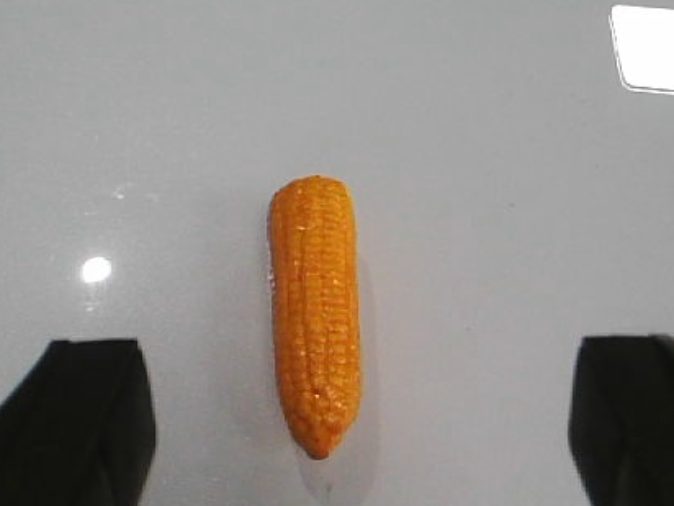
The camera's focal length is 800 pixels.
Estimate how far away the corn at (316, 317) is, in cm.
37.7
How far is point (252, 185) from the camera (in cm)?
44.8
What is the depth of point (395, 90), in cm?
50.1
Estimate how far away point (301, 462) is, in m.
0.360
